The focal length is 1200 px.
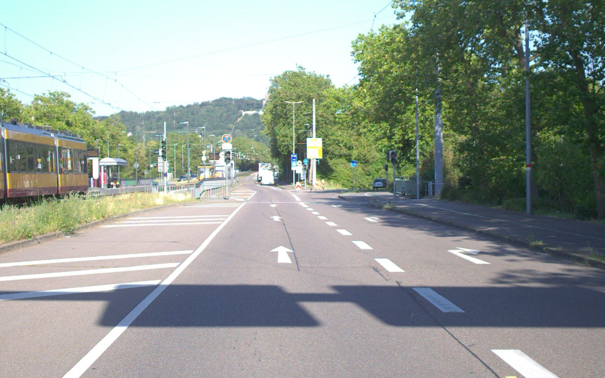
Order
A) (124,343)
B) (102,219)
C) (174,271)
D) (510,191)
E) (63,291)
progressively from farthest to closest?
(510,191) > (102,219) > (174,271) > (63,291) > (124,343)

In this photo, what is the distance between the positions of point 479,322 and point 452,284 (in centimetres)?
466

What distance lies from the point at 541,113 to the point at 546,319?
32.9 meters

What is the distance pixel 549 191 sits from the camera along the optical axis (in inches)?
1831

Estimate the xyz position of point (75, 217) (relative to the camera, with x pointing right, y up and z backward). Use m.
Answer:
(-5.37, -0.68, -28.46)

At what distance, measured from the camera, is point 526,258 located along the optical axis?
76.5 feet

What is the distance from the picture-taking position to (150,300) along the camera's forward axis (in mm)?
14354

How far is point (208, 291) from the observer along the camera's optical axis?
1568 cm

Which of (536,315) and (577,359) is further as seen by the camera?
(536,315)

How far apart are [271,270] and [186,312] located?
256 inches

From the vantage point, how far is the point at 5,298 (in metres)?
14.3

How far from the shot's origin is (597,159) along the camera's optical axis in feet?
132

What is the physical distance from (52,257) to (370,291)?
7.54m

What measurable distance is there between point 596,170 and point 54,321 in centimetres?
2707

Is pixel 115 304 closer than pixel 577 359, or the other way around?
pixel 577 359

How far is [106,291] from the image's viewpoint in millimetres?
15459

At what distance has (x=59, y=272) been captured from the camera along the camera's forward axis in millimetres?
18100

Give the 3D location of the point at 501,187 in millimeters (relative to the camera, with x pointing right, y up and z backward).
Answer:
(8869, 63, -53608)

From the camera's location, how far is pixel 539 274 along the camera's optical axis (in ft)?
64.3

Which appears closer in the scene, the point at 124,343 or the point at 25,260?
the point at 124,343

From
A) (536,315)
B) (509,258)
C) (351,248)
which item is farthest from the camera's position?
(351,248)

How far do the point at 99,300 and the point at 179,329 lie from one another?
9.38 feet

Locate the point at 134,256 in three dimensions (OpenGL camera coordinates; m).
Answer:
(-3.08, -1.23, -22.01)
